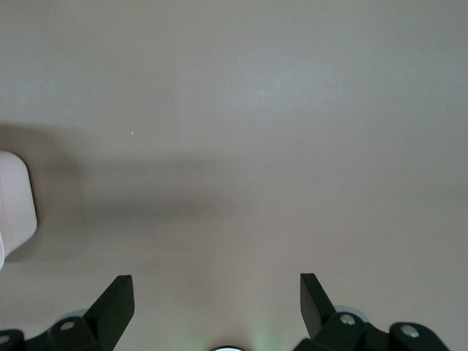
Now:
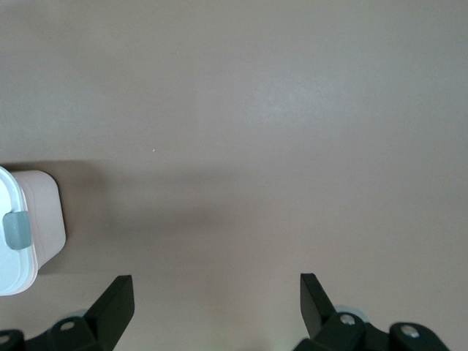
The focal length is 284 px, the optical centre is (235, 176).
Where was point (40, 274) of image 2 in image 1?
[7, 262]
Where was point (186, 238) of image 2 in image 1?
[165, 225]
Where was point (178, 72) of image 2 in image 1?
[160, 49]
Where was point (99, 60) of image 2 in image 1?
[72, 32]
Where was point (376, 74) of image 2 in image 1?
[363, 62]
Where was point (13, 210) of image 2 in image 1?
out of view
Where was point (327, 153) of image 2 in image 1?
[311, 141]
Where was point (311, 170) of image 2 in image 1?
[295, 157]
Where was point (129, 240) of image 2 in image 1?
[105, 226]
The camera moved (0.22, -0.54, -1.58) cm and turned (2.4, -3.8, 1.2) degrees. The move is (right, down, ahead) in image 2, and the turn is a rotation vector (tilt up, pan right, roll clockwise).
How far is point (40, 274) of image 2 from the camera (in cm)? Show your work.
In image 1: (7, 262)
Lens distortion: small
With the camera's turn undone = (7, 262) rotated by (-2.4, 3.8, -1.2) degrees = (36, 275)
Parallax in x = 36 - 40 = -4 px, too small to triangulate
Depth ≈ 66.4 cm
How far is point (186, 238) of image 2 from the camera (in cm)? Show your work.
In image 1: (165, 225)
Lens distortion: small
With the camera's turn undone = (165, 225) rotated by (-2.4, 3.8, -1.2) degrees = (185, 238)
Parallax in x = 185 - 186 = -1 px, too small to triangulate
Depth ≈ 63.5 cm
